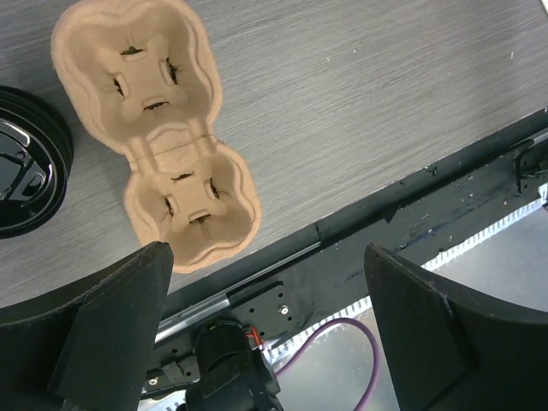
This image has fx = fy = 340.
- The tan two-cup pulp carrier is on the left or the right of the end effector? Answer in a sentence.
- I'm going with left.
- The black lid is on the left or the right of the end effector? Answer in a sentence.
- I'm going with left.
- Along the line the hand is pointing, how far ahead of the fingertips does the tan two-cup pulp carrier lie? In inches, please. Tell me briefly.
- About 7.1 inches.
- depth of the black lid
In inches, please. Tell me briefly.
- 8.6 inches, roughly.
